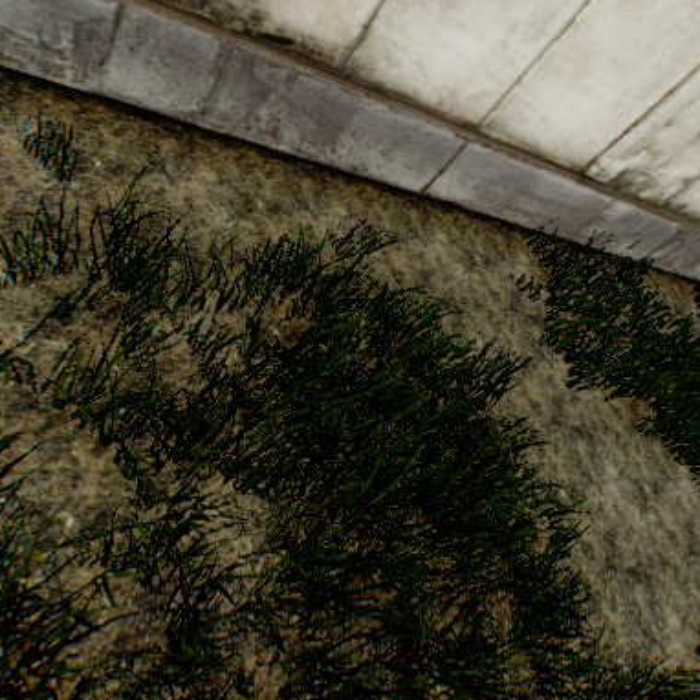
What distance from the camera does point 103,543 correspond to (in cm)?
251

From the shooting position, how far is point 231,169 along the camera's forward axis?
12.9 ft

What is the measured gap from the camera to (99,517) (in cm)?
255

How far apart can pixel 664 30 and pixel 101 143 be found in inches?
146

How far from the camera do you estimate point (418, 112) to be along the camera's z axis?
3.92m

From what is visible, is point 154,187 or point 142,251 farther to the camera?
point 154,187

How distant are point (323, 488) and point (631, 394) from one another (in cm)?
336

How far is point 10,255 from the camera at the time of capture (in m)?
2.65

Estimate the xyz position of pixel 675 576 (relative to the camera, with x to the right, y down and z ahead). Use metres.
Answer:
(2.31, 1.57, 4.22)

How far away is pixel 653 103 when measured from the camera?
13.8 feet

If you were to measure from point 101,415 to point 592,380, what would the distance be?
149 inches

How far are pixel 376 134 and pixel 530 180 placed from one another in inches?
59.5

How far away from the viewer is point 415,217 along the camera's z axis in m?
4.75

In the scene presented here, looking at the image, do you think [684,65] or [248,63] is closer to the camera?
[248,63]

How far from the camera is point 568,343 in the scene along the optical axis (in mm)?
4848

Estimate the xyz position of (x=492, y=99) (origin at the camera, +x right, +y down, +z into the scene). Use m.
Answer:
(1.01, -1.78, 3.93)

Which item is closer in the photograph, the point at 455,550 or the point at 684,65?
the point at 455,550

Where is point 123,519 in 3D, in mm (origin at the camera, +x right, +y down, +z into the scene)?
(-932, 684, 2590)

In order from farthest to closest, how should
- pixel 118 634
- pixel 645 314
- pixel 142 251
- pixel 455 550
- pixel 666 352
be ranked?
pixel 645 314 → pixel 666 352 → pixel 455 550 → pixel 142 251 → pixel 118 634

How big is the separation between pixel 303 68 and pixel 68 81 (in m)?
1.34

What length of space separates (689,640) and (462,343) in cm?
244

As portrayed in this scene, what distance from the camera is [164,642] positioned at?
246 cm

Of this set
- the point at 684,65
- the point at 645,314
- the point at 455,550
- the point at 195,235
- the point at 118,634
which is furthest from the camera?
the point at 645,314
